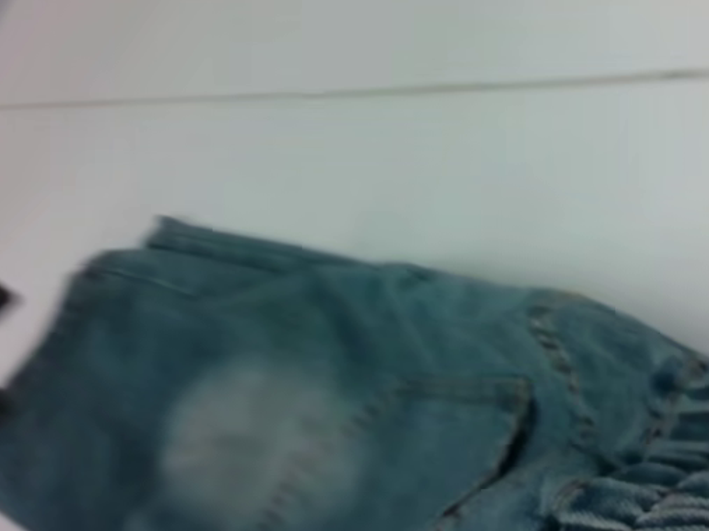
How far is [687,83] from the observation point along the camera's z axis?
0.372 meters

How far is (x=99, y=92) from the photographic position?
67.1cm

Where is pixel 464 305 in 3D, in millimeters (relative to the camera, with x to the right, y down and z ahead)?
(49, 18, 370)

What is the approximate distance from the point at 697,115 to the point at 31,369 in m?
0.420

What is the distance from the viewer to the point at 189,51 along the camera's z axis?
2.036 feet

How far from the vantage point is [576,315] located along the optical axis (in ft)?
1.076

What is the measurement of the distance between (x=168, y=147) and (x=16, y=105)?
230 millimetres

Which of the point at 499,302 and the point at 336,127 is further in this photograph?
the point at 336,127

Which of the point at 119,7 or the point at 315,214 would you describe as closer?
the point at 315,214

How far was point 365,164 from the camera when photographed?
1.535 feet

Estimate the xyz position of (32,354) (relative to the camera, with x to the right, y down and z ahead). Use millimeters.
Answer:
(-205, 57, 561)

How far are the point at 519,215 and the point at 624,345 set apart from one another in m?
0.102

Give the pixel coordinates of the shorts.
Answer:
(365, 412)

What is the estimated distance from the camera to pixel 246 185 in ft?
1.708

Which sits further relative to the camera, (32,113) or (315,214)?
(32,113)

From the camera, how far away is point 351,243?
449 mm

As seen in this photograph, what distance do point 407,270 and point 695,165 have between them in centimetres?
13.6

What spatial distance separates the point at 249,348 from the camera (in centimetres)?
44.3
